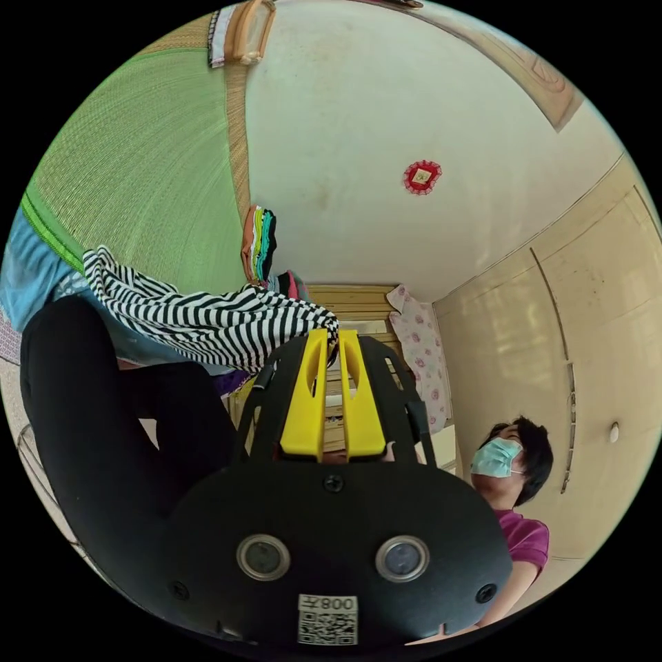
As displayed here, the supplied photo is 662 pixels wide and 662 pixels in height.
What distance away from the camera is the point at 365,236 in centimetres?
166.1

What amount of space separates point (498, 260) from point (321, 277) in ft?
7.90

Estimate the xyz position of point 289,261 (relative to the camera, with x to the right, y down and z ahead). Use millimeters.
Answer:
(-431, -768, 1878)

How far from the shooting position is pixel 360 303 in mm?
2420

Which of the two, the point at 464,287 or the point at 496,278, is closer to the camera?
the point at 496,278

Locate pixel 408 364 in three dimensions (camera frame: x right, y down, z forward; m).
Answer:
(0.879, 0.318, 2.114)

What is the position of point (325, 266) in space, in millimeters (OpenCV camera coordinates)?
(-75, -770, 2051)

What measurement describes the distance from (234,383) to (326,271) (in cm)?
160.8

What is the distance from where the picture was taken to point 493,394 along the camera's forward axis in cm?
206.6

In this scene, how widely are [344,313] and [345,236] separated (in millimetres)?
950

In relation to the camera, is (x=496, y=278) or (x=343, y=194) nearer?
(x=343, y=194)

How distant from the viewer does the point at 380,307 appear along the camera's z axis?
2468 mm

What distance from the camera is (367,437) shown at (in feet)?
0.21

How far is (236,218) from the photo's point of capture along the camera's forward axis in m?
0.87

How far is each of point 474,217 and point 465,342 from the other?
6.212 ft

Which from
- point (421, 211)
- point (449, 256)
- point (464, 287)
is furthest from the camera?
point (464, 287)

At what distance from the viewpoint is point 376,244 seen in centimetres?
177.5

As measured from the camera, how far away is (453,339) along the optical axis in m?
2.84

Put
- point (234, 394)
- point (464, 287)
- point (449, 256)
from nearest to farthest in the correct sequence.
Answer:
point (234, 394) → point (449, 256) → point (464, 287)

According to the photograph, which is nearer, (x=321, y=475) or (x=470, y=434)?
(x=321, y=475)

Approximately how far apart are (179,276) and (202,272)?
0.16 m

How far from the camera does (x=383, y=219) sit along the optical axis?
146.9cm

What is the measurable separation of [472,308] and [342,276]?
1995 millimetres
